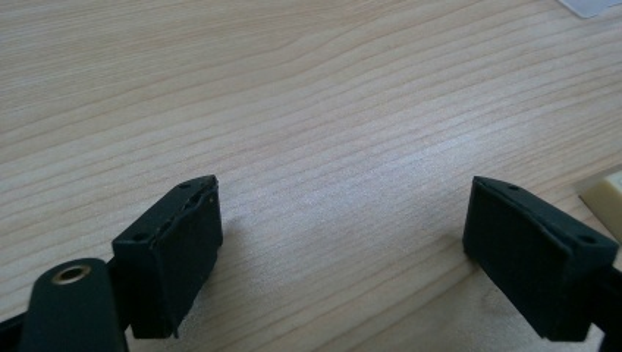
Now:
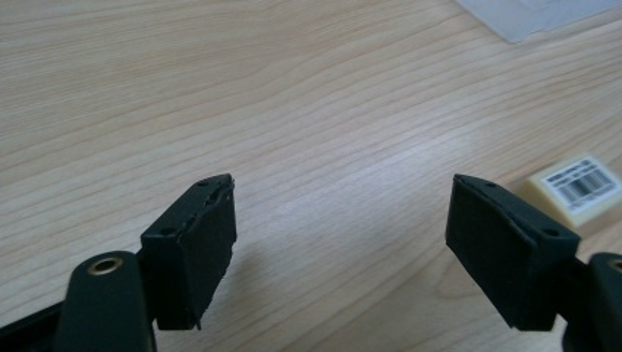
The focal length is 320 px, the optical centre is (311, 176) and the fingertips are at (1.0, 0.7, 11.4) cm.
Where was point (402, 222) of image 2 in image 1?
[445, 220]
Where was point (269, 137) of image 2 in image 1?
[297, 117]
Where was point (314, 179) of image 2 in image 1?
[346, 166]
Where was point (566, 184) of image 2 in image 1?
out of view
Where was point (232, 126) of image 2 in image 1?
[257, 104]
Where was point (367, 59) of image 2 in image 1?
[411, 34]
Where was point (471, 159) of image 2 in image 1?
[530, 152]
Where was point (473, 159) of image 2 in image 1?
[532, 152]
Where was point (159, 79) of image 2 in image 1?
[181, 51]
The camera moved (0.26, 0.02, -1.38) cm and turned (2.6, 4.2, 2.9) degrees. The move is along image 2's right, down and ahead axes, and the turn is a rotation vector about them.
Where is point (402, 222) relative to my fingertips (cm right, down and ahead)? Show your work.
In image 1: (445, 220)
Lens distortion: small
Corrected for the turn = (445, 220) rotated by (-2.6, -4.2, -2.9) degrees = (421, 227)
Parallax in x = 421 - 402 = 19 px
Pixels from centre = 421 - 311 = 110 px
Depth = (focal length * move right - pixels from centre * move ahead) / parallax = (320 * 0.26 - 110 * (-1.38)) / 19 = (83.2 - (-151.8)) / 19 = 235 / 19 = 12.4 cm
Right of the camera = (x - centre x) * depth / focal length = (402 - 311) * 12.4 / 320 = 3.5 cm
Down from the camera = (y - centre y) * depth / focal length = (222 - 176) * 12.4 / 320 = 1.8 cm
Offset = (right, down, depth) - fingertips = (3.5, 1.8, 12.4) - (1.0, 0.7, 11.4) = (2.5, 1.1, 1.0) cm
Between the fingers? maybe
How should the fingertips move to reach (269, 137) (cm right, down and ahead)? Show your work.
In image 1: (297, 117)
Lens distortion: small
Corrected for the turn = (297, 117) rotated by (-2.6, -4.2, -2.9) degrees = (271, 133)
Parallax in y = 133 - 137 = -4 px, too small to triangulate
Depth by eye ≈ 14.1 cm
Right of the camera = (x - centre x) * depth / focal length = (269 - 311) * 14.1 / 320 = -1.9 cm
Down from the camera = (y - centre y) * depth / focal length = (137 - 176) * 14.1 / 320 = -1.7 cm
Offset = (right, down, depth) - fingertips = (-1.9, -1.7, 14.1) - (1.0, 0.7, 11.4) = (-2.9, -2.4, 2.7) cm
Between the fingers? no
